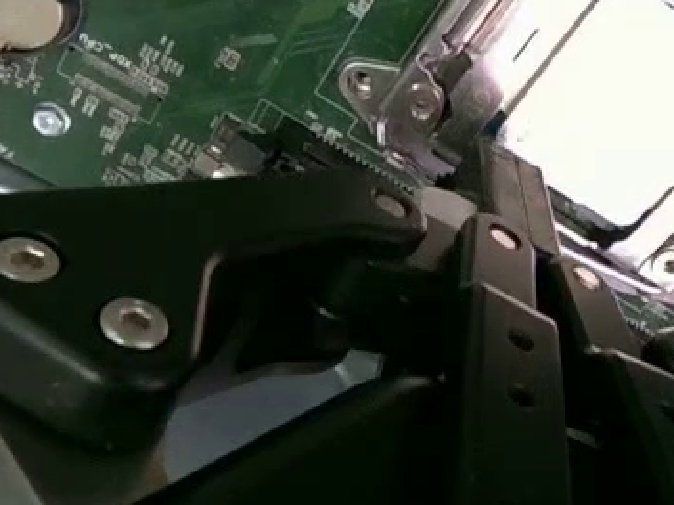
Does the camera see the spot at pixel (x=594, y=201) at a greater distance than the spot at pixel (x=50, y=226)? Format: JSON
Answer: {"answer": true}
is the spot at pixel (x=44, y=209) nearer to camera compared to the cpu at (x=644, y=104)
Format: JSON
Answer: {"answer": true}
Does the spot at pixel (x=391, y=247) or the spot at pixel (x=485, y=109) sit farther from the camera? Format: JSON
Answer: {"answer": "spot at pixel (x=485, y=109)"}
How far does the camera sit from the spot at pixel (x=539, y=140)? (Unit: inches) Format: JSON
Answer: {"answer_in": 6.1}
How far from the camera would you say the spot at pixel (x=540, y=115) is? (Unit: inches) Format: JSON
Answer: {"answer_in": 6.0}
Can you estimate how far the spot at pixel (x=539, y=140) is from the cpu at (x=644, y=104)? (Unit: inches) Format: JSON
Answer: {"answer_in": 0.9}
